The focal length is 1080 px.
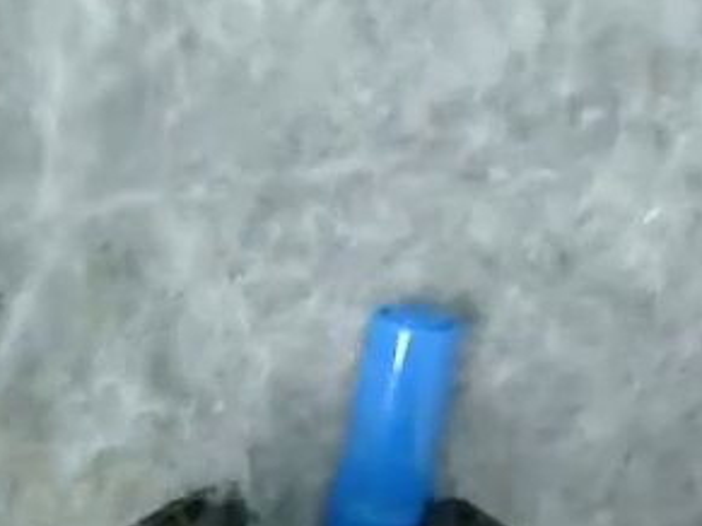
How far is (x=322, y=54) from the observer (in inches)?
4.79

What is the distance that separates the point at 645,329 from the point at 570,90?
1.14 inches

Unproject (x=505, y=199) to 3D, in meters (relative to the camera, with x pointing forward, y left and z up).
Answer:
(0.124, -0.017, 0.007)

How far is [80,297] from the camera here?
0.127m

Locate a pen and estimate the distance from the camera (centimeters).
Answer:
(394, 416), 12.3 centimeters

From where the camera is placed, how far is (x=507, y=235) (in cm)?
12.5

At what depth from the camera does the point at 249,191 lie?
12.5 centimetres

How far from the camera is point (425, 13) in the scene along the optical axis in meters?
0.121

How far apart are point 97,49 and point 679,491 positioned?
85mm

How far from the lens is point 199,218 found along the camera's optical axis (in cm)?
12.6

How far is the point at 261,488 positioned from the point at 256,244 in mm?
30

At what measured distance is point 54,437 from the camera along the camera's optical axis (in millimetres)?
130

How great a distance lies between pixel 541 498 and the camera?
131mm

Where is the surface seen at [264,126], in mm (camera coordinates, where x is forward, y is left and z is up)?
(124, 10, 15)
